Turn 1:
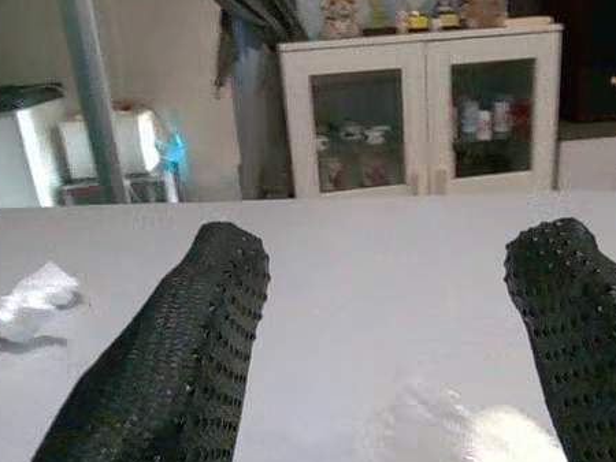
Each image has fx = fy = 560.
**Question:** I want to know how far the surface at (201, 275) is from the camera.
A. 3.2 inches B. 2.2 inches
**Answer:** A.

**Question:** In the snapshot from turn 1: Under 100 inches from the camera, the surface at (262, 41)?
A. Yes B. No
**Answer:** A.

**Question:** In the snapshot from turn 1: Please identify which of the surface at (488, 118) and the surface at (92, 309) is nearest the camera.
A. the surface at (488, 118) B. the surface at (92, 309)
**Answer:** B.

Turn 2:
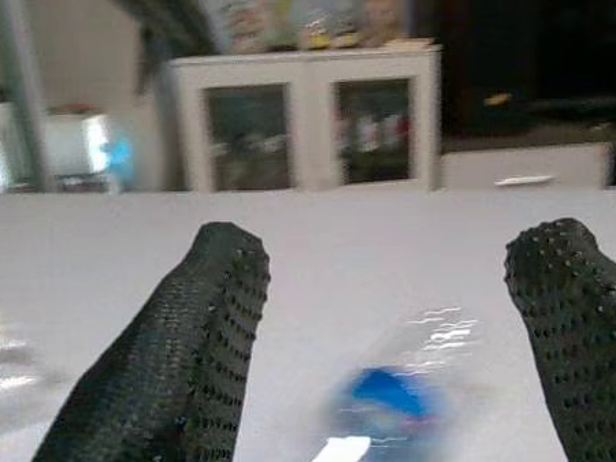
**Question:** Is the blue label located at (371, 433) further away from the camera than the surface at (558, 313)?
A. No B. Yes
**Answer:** B.

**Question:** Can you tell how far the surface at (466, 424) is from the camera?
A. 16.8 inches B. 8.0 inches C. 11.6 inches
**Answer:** C.

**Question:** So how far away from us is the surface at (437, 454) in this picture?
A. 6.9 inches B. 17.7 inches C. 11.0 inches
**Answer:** C.

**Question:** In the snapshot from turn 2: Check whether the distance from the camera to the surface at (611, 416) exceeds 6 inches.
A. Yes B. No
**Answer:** B.

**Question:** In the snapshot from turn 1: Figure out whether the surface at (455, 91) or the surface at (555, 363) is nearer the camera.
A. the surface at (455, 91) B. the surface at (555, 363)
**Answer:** B.

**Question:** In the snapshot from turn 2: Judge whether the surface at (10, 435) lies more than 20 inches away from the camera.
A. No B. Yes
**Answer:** A.

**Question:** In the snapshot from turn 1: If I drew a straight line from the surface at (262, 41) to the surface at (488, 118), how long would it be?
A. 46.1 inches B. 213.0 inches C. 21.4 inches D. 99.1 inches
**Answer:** C.

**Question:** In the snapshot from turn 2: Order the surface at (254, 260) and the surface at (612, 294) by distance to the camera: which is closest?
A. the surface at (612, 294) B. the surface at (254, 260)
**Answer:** A.

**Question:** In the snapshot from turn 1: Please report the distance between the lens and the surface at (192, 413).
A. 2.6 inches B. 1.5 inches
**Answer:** A.

